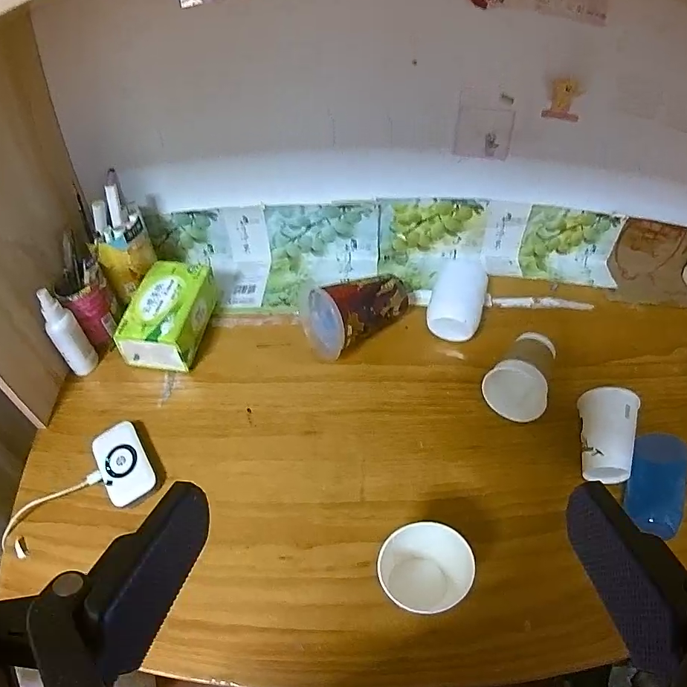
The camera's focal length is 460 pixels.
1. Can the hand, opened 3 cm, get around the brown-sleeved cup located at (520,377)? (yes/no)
No
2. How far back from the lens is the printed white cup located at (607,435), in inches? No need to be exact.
The depth is 16 in.
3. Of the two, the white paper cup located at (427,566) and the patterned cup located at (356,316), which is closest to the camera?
The closer one is the white paper cup.
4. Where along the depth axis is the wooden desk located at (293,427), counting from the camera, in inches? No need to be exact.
It's roughly 19 in from the lens.
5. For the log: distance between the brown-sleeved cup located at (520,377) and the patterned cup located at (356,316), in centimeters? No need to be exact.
Close to 19 cm.
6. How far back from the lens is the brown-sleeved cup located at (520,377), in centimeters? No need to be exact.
The brown-sleeved cup located at (520,377) sits about 46 cm away.
